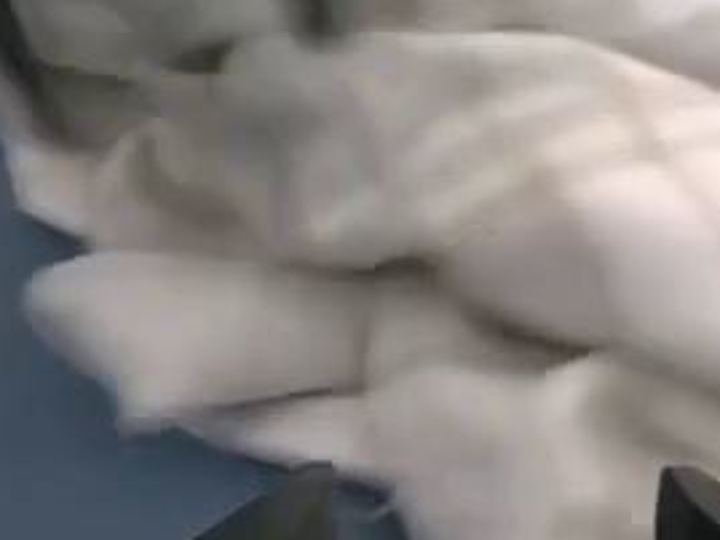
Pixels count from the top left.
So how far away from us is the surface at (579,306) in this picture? Depth: 0.16 meters.
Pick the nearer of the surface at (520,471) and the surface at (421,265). The surface at (520,471) is closer to the camera.
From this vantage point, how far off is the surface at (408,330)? About 0.17 meters.
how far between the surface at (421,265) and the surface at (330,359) Just about 0.03 meters.
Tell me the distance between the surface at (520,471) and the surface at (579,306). Roughly 0.03 meters.
